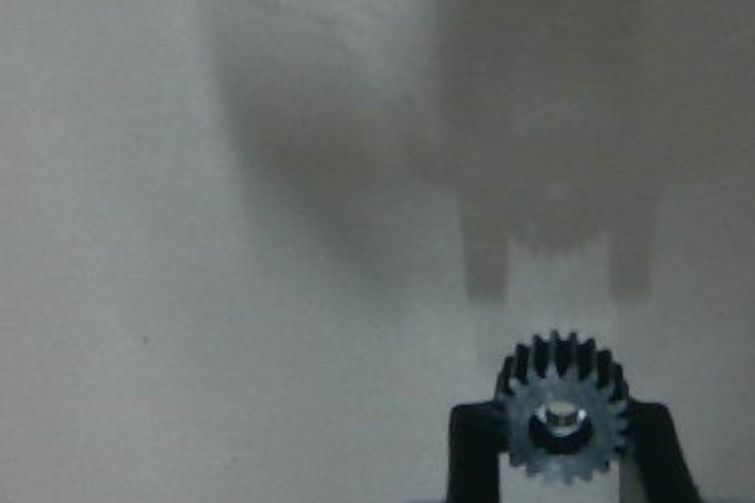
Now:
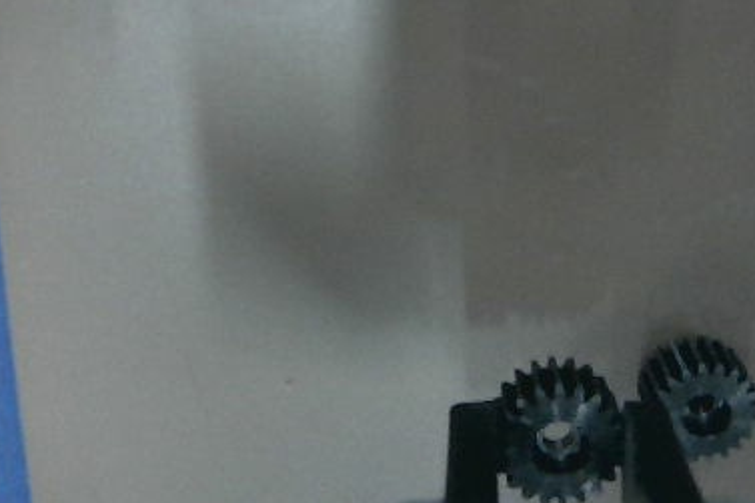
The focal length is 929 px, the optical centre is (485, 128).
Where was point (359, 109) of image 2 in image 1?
[149, 65]
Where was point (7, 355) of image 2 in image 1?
out of view
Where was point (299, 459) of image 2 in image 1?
[172, 415]
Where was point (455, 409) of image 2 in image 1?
on the gripper
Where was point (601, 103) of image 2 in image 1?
[392, 29]
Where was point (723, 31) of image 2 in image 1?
out of view
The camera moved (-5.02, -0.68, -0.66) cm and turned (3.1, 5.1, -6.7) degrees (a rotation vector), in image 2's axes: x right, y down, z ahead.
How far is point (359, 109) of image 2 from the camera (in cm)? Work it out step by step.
Match in image 1: (149, 65)
Lens distortion: small
Without the rotation = (149, 65) rotated by (-3.1, -5.1, 6.7) degrees = (61, 69)
Shift in x = 61 - 359 = -298 px
Pixels from centre = 61 - 485 = -424 px
Depth = (focal length * move right - pixels from centre * move ahead) / shift = (929 * (-5.02) - (-424) * (-0.66)) / (-298) = (-4663.58 - 279.84) / (-298) = -4943.42 / (-298) = 16.6 cm
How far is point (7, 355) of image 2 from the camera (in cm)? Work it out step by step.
Match in image 1: out of view, so can't triangulate
Estimated depth ≈ 17.7 cm
